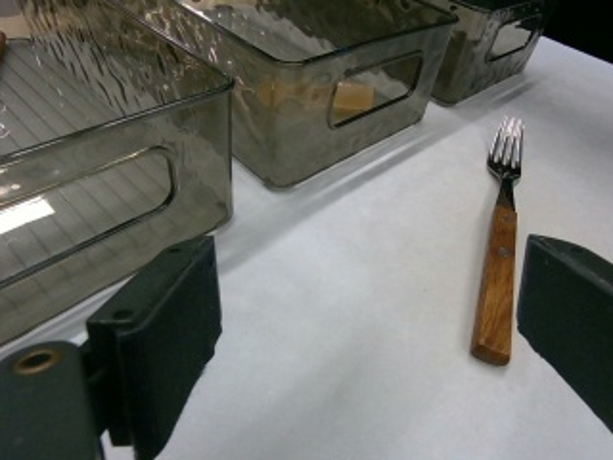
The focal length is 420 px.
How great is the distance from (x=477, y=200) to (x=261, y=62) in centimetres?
15.5

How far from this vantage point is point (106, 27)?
0.762ft

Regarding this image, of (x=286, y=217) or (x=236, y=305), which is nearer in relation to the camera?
(x=236, y=305)

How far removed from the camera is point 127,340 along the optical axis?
6.4 centimetres

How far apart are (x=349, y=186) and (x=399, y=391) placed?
0.127m

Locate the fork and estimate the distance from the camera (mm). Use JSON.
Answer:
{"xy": [502, 246], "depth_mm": 211}

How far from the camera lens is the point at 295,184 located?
0.248 meters

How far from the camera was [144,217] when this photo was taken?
0.174 meters

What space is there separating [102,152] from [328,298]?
4.29 inches

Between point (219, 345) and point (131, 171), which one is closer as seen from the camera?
point (219, 345)

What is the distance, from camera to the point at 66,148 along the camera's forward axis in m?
0.133

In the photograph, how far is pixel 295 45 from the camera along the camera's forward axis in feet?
1.261

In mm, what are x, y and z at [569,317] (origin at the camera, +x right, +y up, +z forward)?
(54, -18, 81)

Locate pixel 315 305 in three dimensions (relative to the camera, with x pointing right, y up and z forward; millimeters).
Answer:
(4, -34, 189)

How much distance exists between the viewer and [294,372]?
0.166 meters

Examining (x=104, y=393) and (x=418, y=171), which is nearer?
(x=104, y=393)

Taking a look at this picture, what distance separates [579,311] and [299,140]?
0.169 m

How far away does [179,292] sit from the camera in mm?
78
